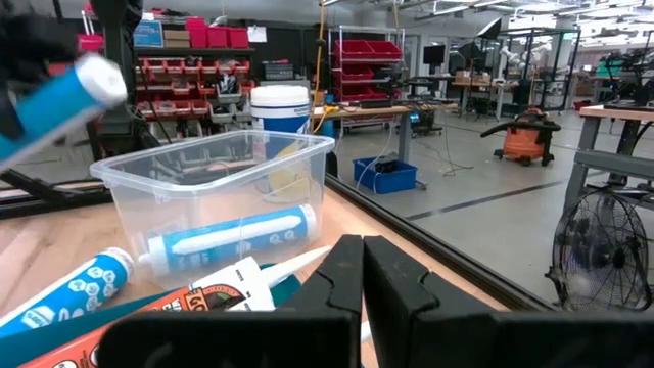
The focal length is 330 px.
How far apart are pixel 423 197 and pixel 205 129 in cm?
177.5

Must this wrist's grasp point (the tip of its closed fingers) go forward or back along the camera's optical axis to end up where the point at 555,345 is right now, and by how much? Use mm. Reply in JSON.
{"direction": "back", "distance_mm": 73}

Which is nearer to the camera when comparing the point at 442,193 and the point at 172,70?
the point at 172,70

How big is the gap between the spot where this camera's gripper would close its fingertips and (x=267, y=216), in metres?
0.288

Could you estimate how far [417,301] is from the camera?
6.2 cm

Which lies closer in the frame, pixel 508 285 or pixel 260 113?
pixel 508 285

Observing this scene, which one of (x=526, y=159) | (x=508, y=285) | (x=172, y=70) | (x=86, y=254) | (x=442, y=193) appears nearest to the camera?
(x=508, y=285)

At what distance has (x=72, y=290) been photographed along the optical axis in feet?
0.987

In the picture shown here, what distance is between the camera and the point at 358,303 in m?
0.061

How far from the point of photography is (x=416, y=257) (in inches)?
17.45

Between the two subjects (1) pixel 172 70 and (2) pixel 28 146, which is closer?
(2) pixel 28 146

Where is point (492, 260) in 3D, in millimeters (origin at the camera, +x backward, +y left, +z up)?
(-1872, -926, -427)

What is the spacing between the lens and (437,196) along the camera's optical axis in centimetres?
278.2

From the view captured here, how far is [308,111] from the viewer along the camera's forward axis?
617mm

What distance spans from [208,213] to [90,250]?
0.278m

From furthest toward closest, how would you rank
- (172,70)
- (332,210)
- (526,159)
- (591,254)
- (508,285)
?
(526,159), (172,70), (591,254), (332,210), (508,285)

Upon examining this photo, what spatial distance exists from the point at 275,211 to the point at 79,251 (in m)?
0.308

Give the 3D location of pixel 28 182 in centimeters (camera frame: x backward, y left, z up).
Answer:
(-58.6, 53.8, 0.5)

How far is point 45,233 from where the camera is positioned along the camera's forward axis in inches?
20.57

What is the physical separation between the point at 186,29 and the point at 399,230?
208.2cm

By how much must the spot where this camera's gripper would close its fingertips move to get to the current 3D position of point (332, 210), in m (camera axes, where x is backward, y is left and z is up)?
(-0.483, 0.004, -0.026)

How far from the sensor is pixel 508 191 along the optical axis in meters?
2.852

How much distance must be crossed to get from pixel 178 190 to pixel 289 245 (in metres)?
0.169

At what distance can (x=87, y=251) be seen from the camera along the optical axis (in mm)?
468

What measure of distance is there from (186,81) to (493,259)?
217.5 centimetres

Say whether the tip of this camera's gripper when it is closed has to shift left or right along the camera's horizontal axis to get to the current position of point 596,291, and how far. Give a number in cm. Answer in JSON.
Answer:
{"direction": "right", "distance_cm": 104.6}

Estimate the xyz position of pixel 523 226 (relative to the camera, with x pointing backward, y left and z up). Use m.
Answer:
(-2.250, -1.331, -0.283)
